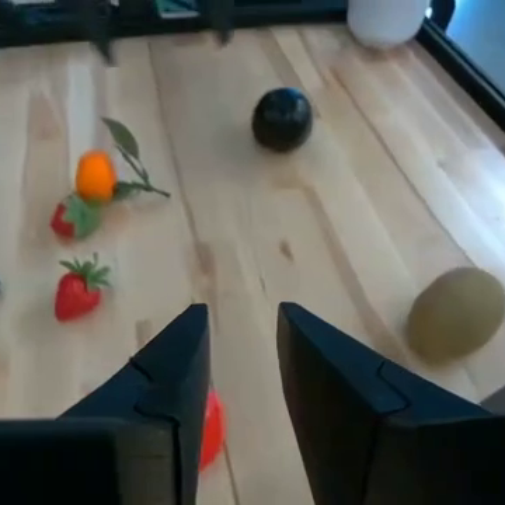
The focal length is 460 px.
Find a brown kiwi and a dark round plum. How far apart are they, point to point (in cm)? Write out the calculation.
Brown kiwi: pixel (459, 309), depth ≈ 29.5 cm
Dark round plum: pixel (282, 114), depth ≈ 42.2 cm
Gap in the image plane ≈ 18.8 cm
Depth gap = 42.2 − 29.5 = 12.7 cm
Distance = √(gap in the image plane² + depth gap²) = √(18.8² + 12.7²) = 22.7 cm
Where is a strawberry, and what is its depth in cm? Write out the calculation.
Position in the image: (79, 293)
Opposite edges: (82, 263), (82, 314)
Size in pixels = 314 − 263 = 51 px
Actual size ≈ 3.7 cm
Distance = focal length × actual size / size in pixels = 460 × 3.7 / 51 = 33.4 cm
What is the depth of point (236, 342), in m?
0.323
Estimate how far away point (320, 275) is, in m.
0.360
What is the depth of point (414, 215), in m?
0.402
